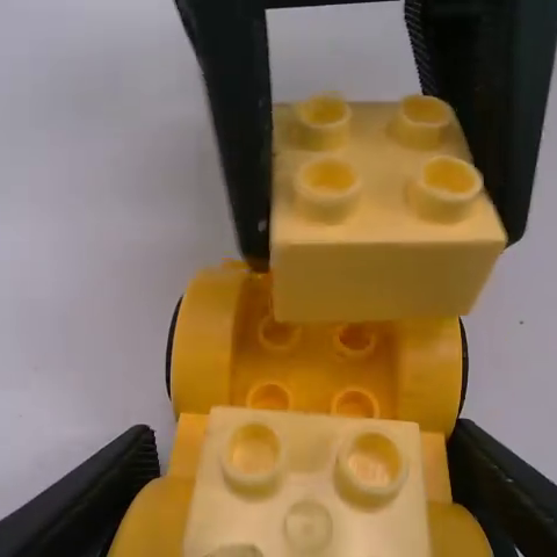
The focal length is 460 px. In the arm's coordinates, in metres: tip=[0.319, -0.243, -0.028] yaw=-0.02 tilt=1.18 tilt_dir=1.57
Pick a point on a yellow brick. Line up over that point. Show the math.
Yellow brick: pixel (306, 511)
Going straight down, the gripper lands at: (301, 447)
Error right in the image ≈ 0.002 m
Error up in the image ≈ -0.021 m
Image right, in the arm's axes = (cos(yaw), sin(yaw)) = (cos(-0.02), sin(-0.02)) = (1.000, -0.020)
Image up, in the arm's axes = (-sin(yaw), cos(yaw)) = (0.020, 1.000)
Move = error right × image right + error up × image up = 0.002 × (1.000, -0.020) + (-0.021) × (0.020, 1.000) = (0.002, -0.021) m
New position = tip + move = (0.319, -0.243) + (0.002, -0.021) = (0.321, -0.264) m
Distance to move = √(0.002² + (-0.021)²) = 0.021 m
Lined up to begin with (within 0.02 m)? 0.021 ≥ 0.02, so no
